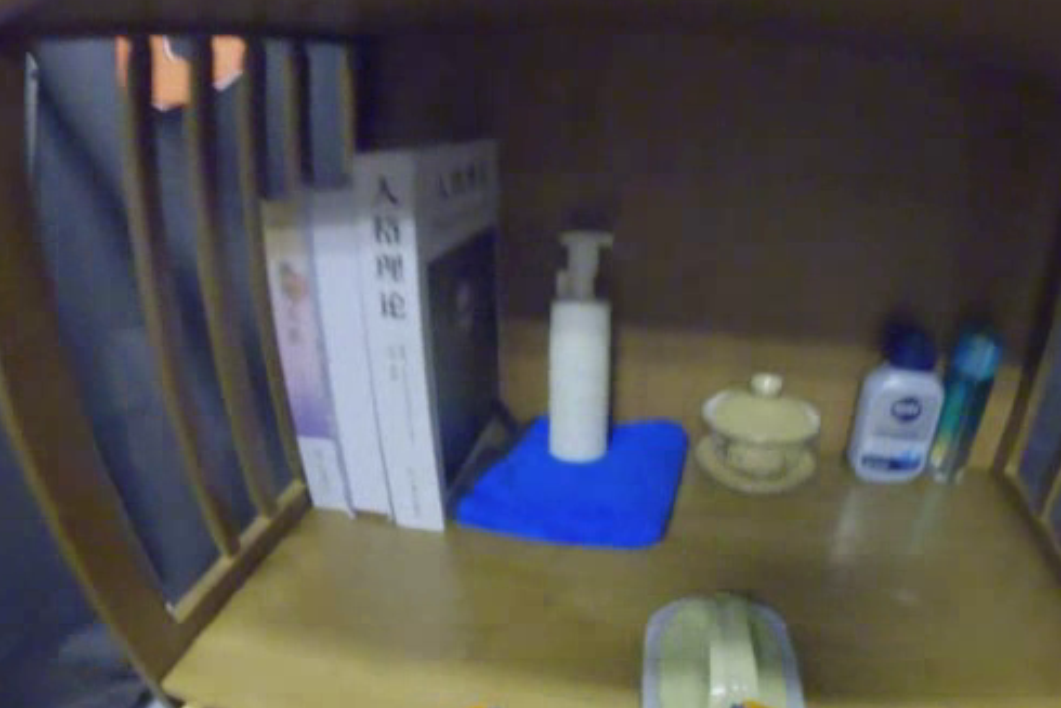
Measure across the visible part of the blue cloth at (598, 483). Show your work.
Physical size ≈ 14.0 cm
Opposite edges: (478, 479), (679, 486)
Size in the image = √((679 − 478)² + (486 − 479)²) = 201 px
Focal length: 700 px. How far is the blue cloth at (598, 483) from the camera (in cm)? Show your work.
Depth = focal length × physical size ÷ size in the image = 700 × 14.0 ÷ 201 = 48.8 cm
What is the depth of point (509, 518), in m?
0.445
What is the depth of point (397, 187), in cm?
32.8
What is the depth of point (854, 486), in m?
0.514
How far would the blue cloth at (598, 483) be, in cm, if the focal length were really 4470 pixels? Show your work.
Depth = focal length × physical size ÷ size in the image = 4470 × 14.0 ÷ 201 = 311.3 cm
